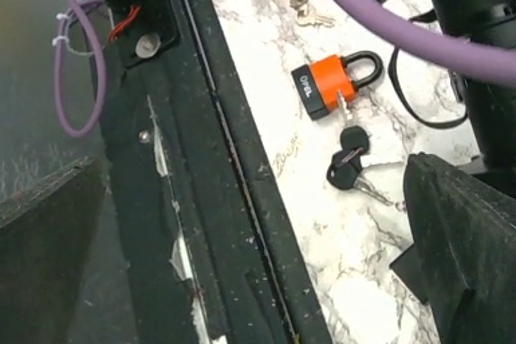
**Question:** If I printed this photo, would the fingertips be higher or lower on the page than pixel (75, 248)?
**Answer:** higher

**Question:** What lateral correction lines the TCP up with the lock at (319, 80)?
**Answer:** right 1.6 inches

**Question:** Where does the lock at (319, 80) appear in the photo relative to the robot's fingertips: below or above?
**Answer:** above

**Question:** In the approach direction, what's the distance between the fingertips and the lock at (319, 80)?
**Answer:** 8.2 inches

